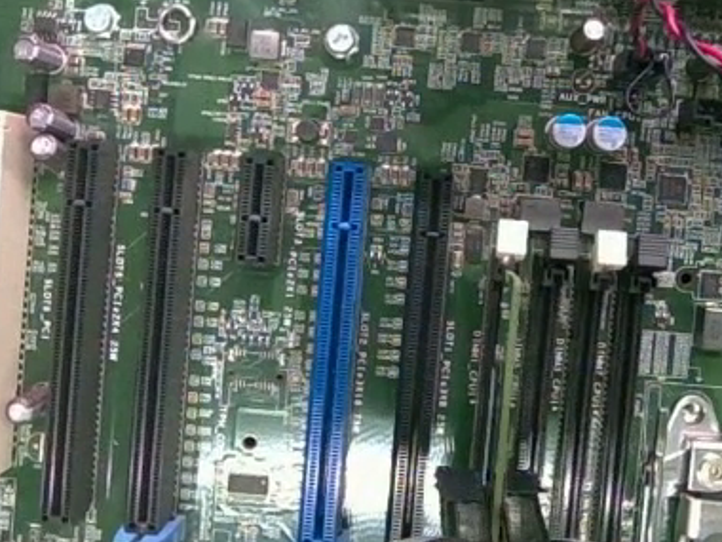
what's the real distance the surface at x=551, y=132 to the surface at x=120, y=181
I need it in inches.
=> 4 inches
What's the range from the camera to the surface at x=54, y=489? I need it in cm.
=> 19 centimeters
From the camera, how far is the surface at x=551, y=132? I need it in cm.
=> 17 centimeters
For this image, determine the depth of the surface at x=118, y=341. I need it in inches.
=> 8 inches
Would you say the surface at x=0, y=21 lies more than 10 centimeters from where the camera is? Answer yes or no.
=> Yes
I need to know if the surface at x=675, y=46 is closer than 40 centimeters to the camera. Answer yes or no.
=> Yes
